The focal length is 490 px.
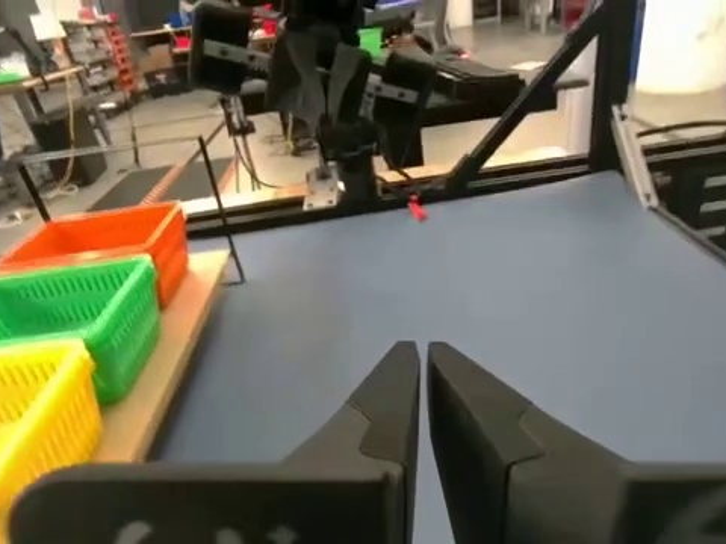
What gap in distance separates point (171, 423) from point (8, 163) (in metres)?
4.226

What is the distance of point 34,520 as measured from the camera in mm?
36

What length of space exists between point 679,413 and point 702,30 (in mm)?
3733

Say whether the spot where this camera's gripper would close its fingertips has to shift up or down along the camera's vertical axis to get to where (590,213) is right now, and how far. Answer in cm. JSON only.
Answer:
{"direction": "up", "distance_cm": 9.3}

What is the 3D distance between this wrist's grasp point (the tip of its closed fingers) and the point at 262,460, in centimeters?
29.6

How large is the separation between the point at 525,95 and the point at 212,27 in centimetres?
44.4

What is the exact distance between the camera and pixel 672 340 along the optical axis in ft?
1.310

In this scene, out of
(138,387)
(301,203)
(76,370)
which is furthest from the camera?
(301,203)

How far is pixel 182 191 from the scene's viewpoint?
3186 millimetres

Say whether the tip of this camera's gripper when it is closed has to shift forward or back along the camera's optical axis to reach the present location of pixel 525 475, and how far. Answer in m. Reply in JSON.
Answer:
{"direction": "back", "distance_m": 0.055}

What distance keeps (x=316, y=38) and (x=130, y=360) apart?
0.947ft

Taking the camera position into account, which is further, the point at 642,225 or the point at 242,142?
the point at 242,142

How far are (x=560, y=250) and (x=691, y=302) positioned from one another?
0.479 feet

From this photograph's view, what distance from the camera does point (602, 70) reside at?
64.8 centimetres

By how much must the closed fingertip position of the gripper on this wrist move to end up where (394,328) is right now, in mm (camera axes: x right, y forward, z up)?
(17, 362, -35)

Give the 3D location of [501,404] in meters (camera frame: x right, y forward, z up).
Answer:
(0.021, 0.073, -0.020)

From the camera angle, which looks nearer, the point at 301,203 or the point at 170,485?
the point at 170,485

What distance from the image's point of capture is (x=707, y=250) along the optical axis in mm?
502

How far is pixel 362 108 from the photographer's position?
43.3cm

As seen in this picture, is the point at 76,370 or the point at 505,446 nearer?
the point at 505,446

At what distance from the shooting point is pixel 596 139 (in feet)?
2.262

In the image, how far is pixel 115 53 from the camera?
166.05 inches

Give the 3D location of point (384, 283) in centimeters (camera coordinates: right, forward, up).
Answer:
(2.5, 54.4, -1.3)

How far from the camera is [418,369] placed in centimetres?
8.8

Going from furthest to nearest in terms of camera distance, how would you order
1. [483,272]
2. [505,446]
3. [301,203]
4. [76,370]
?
[301,203], [483,272], [76,370], [505,446]

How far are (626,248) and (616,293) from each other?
9.2 cm

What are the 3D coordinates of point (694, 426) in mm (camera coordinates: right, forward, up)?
(229, 327, -107)
